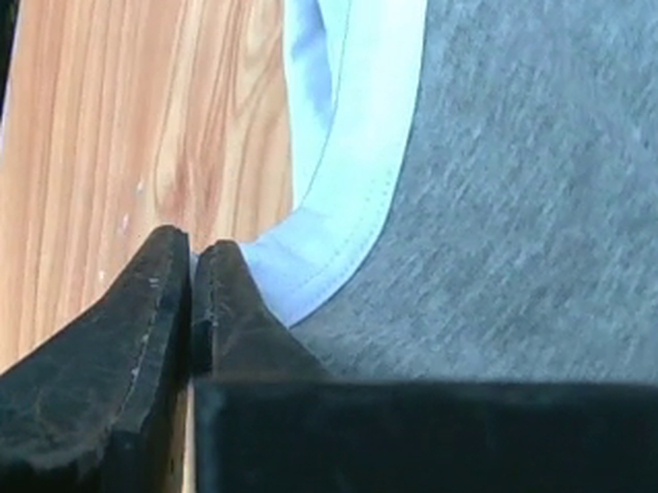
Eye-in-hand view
how far is the surface at <636, 91> from the surface at <1, 362> in real life
Roughly is fine.

8 inches

What depth would a depth sensor at the camera report for the surface at <1, 362>? Roughly is fine.

10 inches

How far is the surface at <19, 314> from me, looking through this camera? Roughly is fine.

10 inches

